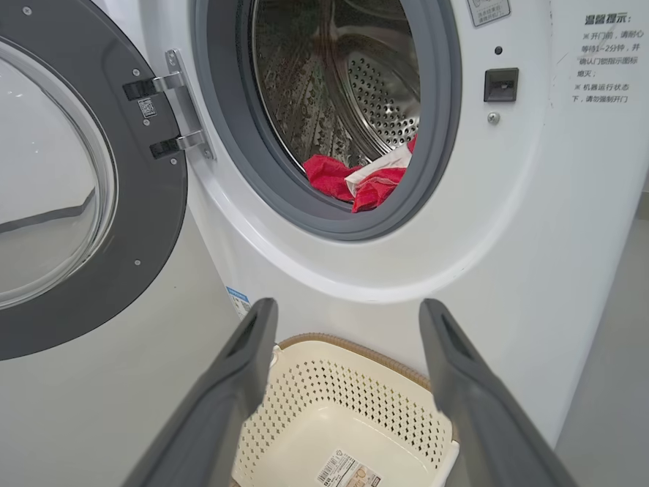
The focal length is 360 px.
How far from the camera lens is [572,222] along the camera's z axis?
243 mm

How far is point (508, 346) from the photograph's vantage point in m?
0.336

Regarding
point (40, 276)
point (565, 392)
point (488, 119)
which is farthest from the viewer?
point (40, 276)

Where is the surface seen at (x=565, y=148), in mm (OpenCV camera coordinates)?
(154, -61, 223)

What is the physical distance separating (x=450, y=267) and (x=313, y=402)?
0.362m

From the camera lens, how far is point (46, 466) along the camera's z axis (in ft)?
1.922

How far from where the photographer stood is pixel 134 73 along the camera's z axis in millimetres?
427

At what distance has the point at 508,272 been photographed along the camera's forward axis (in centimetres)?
29.6

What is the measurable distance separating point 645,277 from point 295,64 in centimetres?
78.2

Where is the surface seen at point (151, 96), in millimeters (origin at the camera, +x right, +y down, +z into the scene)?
(-213, -180, 445)

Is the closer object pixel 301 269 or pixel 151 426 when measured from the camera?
pixel 301 269

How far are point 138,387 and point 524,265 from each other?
725 millimetres

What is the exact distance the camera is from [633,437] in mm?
450

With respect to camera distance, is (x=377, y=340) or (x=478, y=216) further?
(x=377, y=340)

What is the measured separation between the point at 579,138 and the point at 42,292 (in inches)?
22.33

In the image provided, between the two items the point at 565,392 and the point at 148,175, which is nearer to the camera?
the point at 565,392

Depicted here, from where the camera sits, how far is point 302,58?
2.034 feet

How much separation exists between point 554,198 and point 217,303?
2.620 ft

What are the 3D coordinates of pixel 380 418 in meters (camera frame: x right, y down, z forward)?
(0.081, 0.257, 0.523)

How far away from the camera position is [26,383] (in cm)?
76.1

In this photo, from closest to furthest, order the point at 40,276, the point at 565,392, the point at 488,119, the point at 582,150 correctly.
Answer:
the point at 582,150, the point at 488,119, the point at 565,392, the point at 40,276

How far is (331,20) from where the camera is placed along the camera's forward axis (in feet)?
2.064

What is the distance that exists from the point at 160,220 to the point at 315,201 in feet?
0.711
